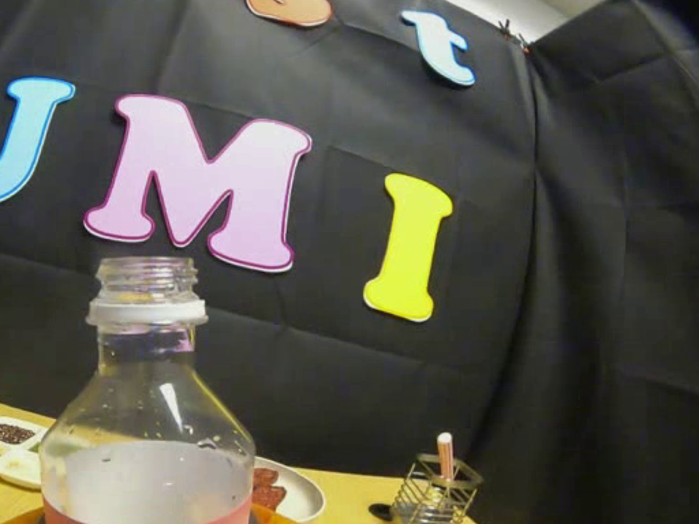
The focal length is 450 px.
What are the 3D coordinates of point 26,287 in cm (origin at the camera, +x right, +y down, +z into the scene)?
(-48.4, 3.3, 55.1)

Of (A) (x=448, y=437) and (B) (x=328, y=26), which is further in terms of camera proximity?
(B) (x=328, y=26)

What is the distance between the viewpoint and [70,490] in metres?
0.075

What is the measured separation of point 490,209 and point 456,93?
31.1 cm

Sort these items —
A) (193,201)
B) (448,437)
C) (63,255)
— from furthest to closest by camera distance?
(193,201) → (63,255) → (448,437)

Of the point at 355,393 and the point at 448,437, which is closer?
the point at 448,437

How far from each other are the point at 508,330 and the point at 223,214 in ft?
2.051

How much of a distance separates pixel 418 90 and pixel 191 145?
0.521 m

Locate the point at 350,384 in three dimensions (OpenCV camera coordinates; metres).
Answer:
(0.009, 0.231, 0.738)

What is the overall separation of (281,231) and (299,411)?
0.337 m

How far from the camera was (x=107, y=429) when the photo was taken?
0.082 metres

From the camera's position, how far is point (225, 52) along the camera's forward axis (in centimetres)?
75.6

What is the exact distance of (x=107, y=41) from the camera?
670 mm

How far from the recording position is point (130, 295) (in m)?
0.092

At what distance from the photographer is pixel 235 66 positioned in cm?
75.6

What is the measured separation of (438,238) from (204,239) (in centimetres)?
43.7

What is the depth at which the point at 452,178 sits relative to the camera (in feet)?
2.932

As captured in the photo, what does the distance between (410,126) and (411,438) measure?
0.676 meters

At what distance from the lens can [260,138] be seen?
739mm

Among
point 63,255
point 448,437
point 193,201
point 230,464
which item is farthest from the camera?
point 193,201

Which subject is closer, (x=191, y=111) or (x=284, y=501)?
(x=284, y=501)

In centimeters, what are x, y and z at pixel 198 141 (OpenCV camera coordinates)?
(-23.2, -23.6, 69.6)

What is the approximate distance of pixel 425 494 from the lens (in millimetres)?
435
